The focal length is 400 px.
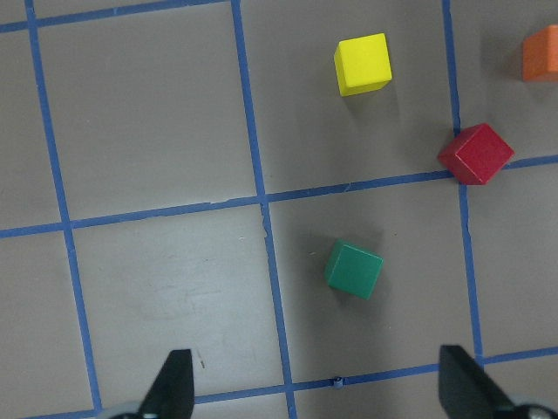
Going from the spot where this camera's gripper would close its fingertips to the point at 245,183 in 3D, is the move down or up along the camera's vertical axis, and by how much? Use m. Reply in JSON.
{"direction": "up", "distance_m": 0.090}

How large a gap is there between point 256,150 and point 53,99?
247mm

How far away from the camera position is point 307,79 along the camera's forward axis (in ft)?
1.56

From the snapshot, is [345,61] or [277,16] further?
[277,16]

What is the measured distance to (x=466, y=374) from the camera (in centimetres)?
12.4

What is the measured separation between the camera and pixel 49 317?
49.6 centimetres

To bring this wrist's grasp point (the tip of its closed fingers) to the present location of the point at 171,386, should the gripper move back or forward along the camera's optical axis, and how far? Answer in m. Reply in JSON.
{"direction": "back", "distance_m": 0.040}

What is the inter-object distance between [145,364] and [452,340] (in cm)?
38.3

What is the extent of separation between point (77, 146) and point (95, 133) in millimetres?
27

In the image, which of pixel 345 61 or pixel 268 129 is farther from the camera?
pixel 268 129

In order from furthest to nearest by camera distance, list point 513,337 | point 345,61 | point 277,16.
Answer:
point 513,337 > point 277,16 > point 345,61

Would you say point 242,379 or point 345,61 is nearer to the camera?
point 345,61

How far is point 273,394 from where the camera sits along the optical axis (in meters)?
0.51

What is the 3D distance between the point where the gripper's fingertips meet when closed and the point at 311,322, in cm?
34.9

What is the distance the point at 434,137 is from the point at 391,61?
0.340 feet

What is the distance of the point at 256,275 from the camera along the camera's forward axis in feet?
1.62

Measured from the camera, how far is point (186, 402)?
0.14m

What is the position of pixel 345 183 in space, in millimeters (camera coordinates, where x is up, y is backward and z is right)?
(33, -487, 78)

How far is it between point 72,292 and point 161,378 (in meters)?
0.43

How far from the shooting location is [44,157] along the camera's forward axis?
0.48 meters

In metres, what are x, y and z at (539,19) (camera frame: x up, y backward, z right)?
(0.226, -0.474, 0.304)

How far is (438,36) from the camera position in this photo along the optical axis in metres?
0.47

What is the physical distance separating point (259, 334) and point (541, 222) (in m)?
0.37

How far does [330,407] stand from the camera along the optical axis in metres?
0.51

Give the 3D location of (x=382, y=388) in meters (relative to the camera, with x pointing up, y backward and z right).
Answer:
(-0.221, -0.507, 0.127)

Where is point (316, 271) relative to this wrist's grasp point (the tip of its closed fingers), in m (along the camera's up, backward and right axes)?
(-0.017, -0.335, 0.030)

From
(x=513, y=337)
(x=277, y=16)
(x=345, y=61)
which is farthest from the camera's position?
(x=513, y=337)
